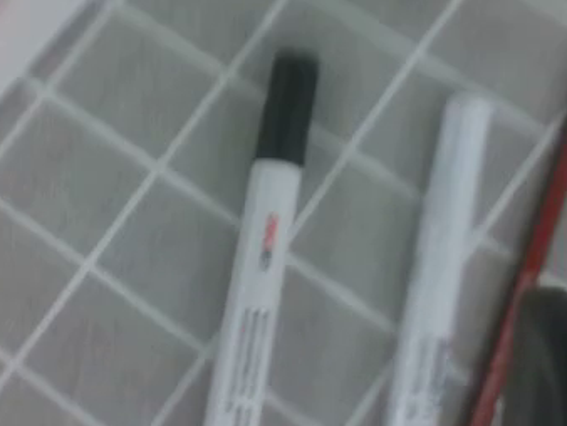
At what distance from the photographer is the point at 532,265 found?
0.307m

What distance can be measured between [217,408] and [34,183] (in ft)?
0.319

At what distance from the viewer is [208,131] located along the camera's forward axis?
0.327 m

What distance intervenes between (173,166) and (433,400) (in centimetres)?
10.9

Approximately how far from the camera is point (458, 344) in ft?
1.003

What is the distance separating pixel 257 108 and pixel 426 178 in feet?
0.193

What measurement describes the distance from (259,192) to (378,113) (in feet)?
0.159

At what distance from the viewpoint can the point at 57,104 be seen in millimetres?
334

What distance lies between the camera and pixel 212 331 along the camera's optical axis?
314mm

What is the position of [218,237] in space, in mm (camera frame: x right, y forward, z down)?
(-20, 320, 8)

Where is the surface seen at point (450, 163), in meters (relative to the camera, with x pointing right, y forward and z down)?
(0.050, 0.309, -0.015)

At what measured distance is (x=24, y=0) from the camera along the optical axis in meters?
0.341

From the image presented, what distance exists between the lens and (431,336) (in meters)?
0.297

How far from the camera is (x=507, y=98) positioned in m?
0.321

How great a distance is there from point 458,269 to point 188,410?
9.2 centimetres

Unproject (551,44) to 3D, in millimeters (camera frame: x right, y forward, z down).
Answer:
(84, 324, -53)

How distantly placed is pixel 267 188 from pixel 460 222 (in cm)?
5.8

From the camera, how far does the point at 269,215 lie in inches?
12.01
